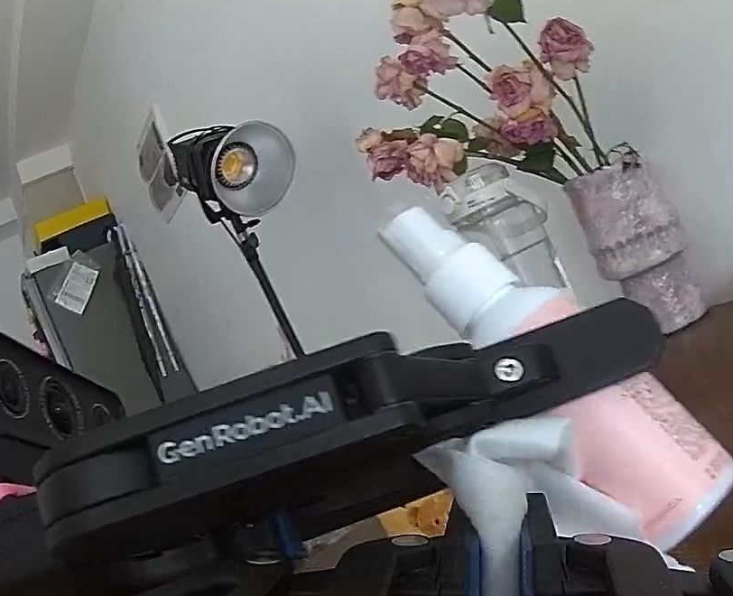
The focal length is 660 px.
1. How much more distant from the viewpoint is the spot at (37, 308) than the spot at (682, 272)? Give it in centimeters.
Roughly 195 cm.
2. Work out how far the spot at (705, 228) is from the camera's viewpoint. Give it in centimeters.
Roughly 81 cm.
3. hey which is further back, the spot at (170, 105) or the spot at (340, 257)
The spot at (170, 105).
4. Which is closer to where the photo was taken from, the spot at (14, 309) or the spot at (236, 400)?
The spot at (236, 400).
